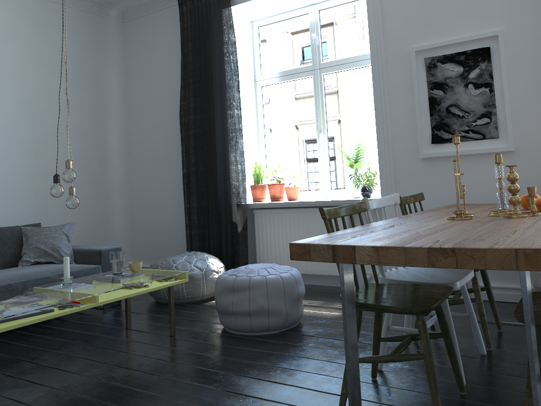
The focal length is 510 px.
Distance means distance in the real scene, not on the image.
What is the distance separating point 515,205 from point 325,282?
251cm

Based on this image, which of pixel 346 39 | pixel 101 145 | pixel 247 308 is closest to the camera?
pixel 247 308

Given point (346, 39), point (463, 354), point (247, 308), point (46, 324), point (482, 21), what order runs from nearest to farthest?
1. point (463, 354)
2. point (247, 308)
3. point (482, 21)
4. point (46, 324)
5. point (346, 39)

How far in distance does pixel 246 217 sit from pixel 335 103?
1.42 metres

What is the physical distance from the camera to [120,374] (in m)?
2.76

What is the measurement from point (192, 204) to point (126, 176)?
1218mm

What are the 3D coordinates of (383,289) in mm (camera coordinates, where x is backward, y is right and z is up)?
(-2295, 502, -377)

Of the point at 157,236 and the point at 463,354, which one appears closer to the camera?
the point at 463,354

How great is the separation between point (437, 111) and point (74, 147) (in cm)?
370

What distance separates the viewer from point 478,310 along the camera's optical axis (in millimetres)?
2798

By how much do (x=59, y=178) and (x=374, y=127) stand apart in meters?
2.89

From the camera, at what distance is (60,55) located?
521 centimetres

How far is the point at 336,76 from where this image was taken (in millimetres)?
4887

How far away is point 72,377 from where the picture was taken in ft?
9.07

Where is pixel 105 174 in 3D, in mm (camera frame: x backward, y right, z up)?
(-5689, -1842, 318)

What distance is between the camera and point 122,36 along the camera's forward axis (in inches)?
231

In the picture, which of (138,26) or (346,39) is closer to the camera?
(346,39)

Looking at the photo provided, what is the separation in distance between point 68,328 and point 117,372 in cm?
115

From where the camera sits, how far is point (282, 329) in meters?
3.35

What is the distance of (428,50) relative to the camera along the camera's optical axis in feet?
12.8

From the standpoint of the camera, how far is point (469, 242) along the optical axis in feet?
5.29

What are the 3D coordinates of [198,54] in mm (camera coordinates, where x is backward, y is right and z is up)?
(-5050, -734, 1519)

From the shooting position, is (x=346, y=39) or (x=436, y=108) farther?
(x=346, y=39)
